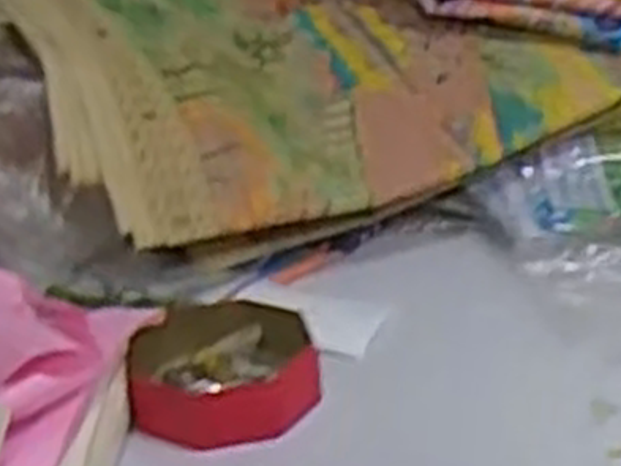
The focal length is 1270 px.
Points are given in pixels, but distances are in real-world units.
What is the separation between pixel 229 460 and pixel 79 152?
0.822ft

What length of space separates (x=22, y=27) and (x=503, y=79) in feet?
1.18

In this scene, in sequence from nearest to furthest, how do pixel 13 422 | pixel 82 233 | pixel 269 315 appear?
pixel 13 422, pixel 269 315, pixel 82 233

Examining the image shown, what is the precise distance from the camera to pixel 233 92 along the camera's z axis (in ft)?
3.09

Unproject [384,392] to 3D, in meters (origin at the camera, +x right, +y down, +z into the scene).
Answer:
(0.045, 0.098, 0.774)

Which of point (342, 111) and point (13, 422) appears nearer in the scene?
point (13, 422)

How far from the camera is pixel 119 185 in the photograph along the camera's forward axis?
85.2 cm

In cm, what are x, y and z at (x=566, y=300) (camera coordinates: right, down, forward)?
(17.3, 4.6, 84.7)

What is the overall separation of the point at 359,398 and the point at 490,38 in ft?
1.21

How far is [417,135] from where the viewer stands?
3.126 feet

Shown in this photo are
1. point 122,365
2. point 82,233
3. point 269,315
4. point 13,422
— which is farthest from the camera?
point 82,233

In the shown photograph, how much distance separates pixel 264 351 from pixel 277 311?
0.03 m

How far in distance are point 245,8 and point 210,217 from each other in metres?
0.25

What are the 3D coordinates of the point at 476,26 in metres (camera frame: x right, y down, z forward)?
(0.133, -0.166, 1.010)

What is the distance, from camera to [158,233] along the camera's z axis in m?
0.85

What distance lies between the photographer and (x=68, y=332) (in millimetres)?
728

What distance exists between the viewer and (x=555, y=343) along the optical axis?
2.637 feet

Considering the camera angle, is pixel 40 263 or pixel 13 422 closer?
pixel 13 422

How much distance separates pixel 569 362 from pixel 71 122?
0.36 metres

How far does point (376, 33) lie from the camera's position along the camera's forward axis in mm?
1022

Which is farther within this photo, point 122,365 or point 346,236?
point 346,236

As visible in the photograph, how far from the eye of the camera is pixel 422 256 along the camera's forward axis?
93.6 cm

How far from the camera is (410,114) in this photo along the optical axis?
96.7 centimetres
